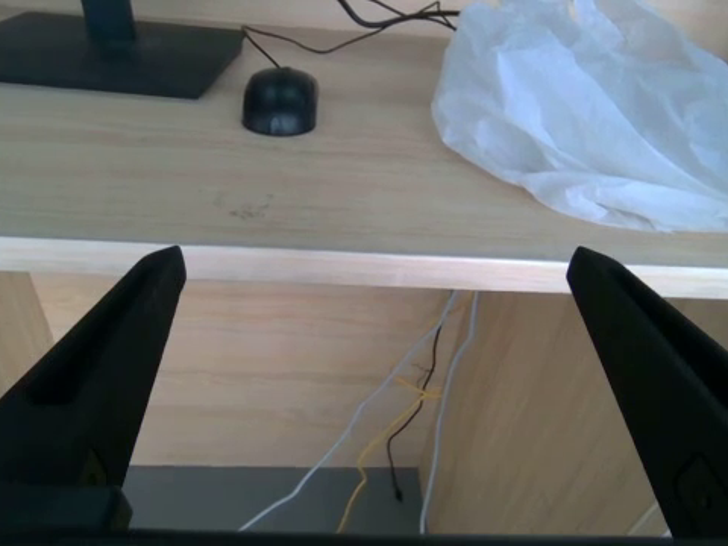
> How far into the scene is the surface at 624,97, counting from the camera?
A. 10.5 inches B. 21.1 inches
A
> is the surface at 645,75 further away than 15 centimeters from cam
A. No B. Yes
B
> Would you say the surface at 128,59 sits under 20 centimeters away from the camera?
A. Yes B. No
B
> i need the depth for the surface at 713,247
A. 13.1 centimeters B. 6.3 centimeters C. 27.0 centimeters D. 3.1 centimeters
C
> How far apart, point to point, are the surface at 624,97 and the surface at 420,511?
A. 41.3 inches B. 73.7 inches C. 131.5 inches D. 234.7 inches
A
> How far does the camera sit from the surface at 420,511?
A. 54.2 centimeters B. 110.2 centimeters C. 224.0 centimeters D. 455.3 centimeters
B
